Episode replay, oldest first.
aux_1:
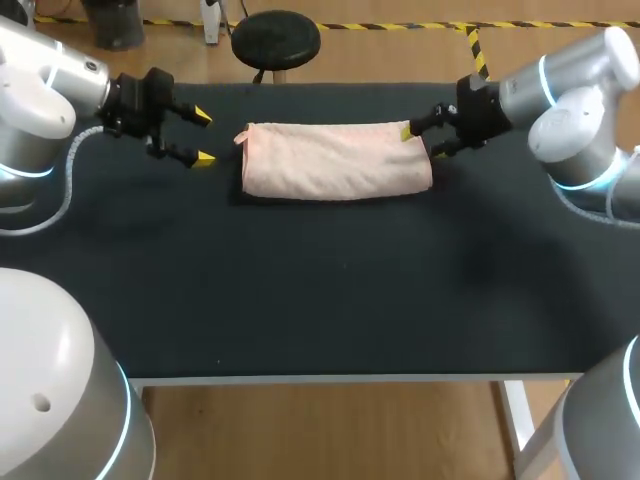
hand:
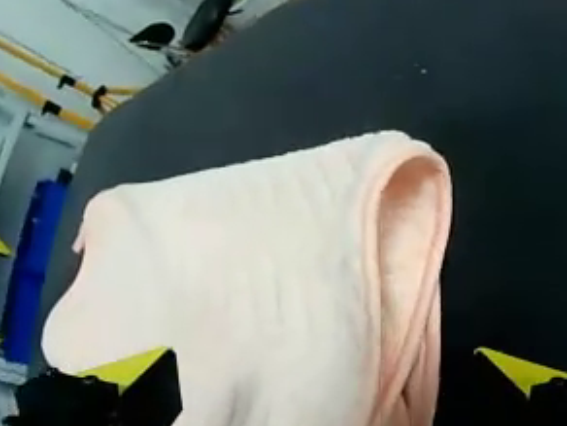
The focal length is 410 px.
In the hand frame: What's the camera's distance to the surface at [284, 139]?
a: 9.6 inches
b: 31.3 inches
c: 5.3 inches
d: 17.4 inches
a

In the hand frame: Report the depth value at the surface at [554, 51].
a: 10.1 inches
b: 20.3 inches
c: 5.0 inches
c

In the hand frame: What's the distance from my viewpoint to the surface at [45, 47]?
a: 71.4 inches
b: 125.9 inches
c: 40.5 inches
a

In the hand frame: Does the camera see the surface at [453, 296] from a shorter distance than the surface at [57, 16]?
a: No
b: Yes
b

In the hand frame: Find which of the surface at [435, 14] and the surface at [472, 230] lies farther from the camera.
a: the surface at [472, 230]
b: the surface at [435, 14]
b

